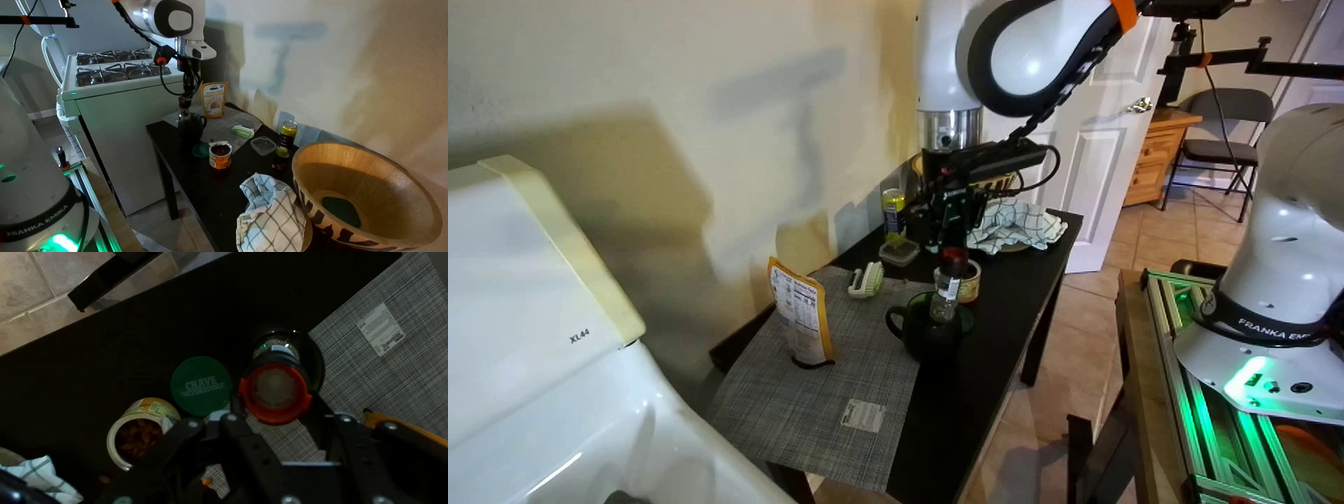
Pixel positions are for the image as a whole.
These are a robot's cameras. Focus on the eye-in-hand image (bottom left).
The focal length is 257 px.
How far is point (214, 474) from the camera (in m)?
0.422
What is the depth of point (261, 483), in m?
0.075
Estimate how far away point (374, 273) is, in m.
0.348
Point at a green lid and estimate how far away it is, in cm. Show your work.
Location: (201, 386)
Endpoints: (173, 398), (228, 373)
Size in the image = sqrt((228 - 173)^2 + (398 - 373)^2) = 60 px
Actual size ≈ 8.9 cm
Distance from the camera = focal length * actual size / size in the image = 257 * 8.9 / 60 = 38.1 cm
